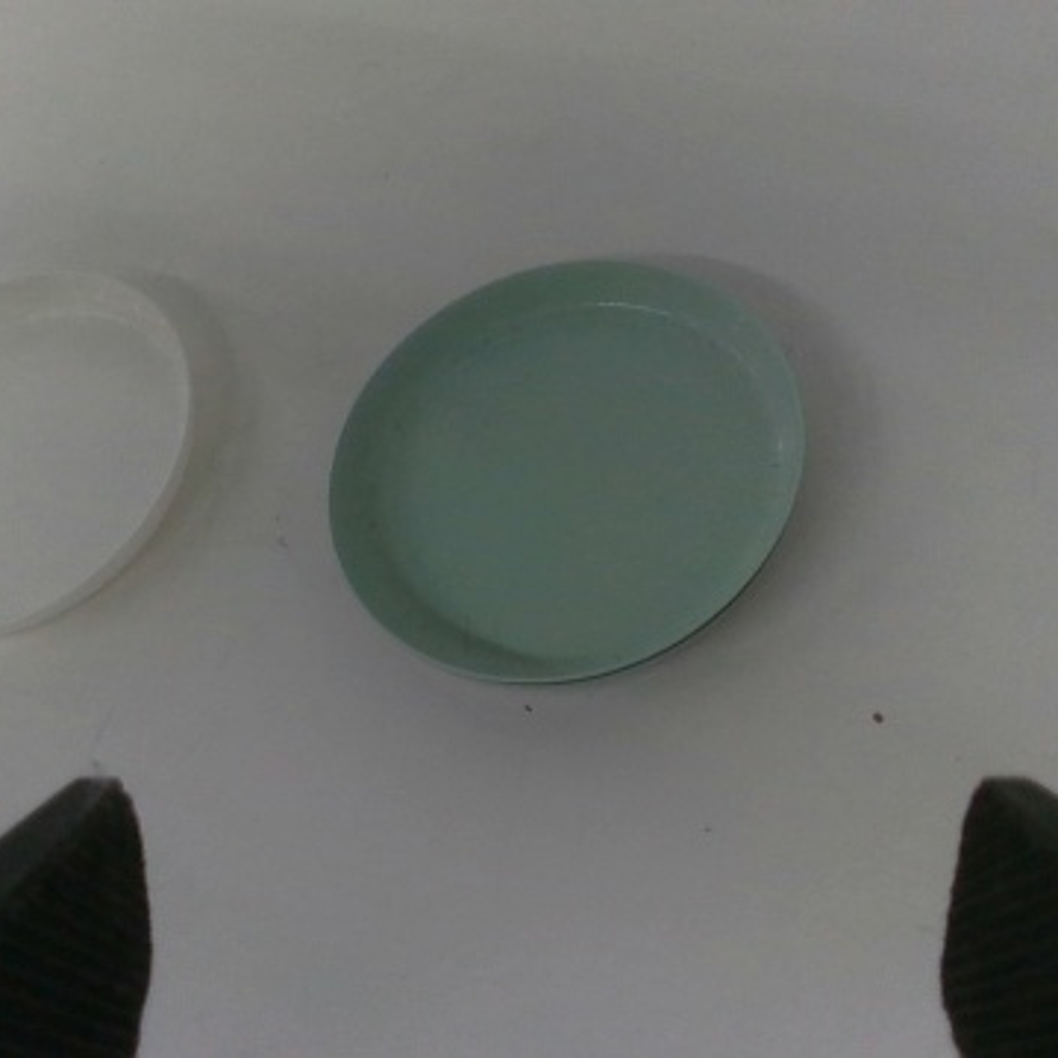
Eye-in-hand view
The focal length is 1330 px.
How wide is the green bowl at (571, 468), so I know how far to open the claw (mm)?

Looks like 187 mm.

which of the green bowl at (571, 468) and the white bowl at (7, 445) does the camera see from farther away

The white bowl, I'd say.

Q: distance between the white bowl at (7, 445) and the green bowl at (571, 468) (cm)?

Around 27.5 cm.

